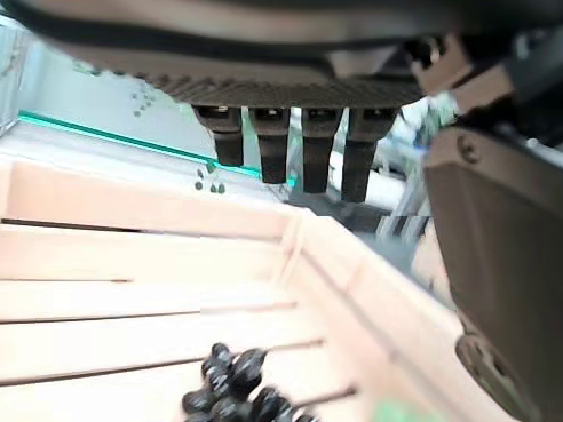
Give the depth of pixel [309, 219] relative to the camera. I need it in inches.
It's roughly 17.8 in from the lens.
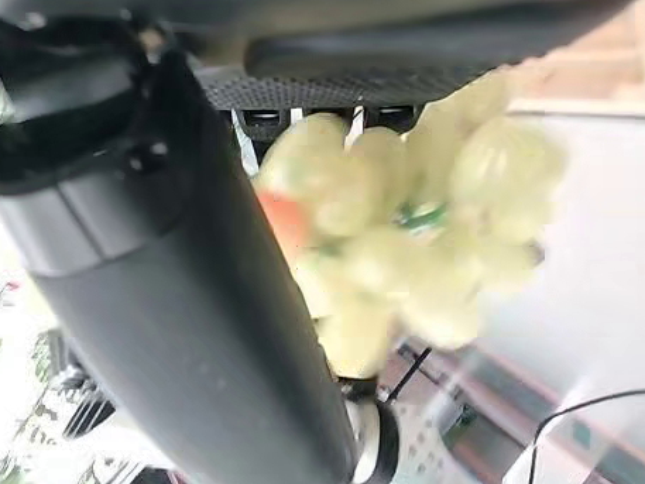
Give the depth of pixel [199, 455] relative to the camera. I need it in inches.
It's roughly 3.3 in from the lens.
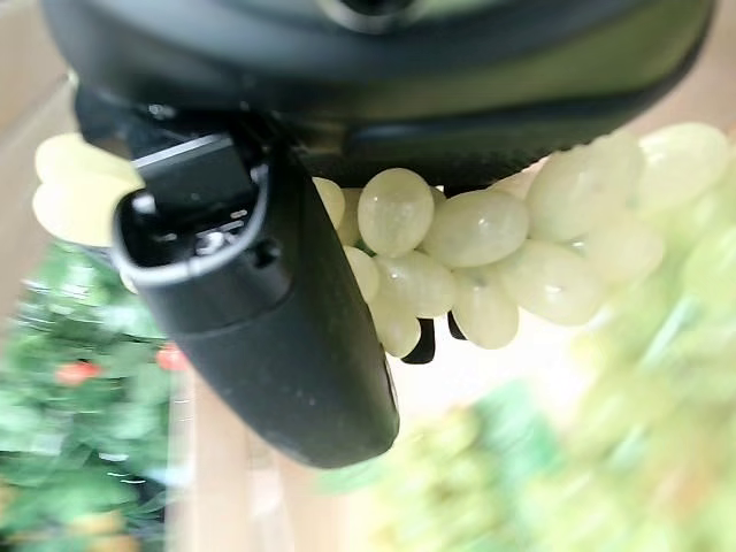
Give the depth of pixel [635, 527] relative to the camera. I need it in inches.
It's roughly 5.1 in from the lens.
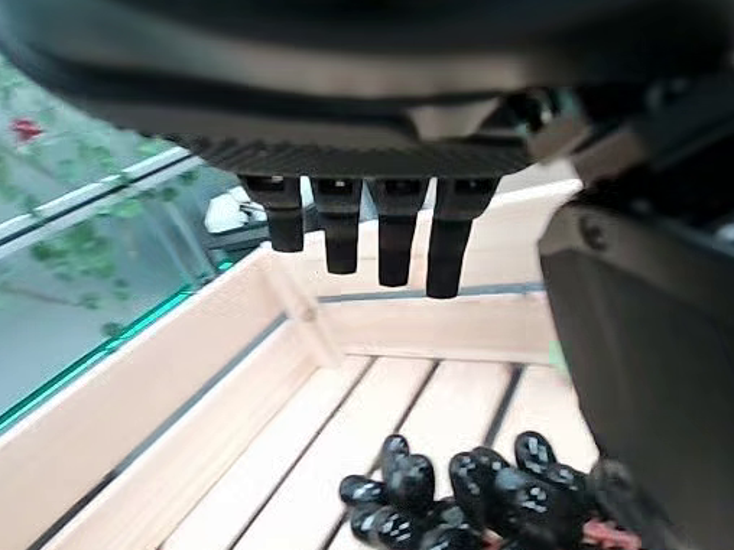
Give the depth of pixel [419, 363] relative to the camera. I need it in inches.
It's roughly 12.7 in from the lens.
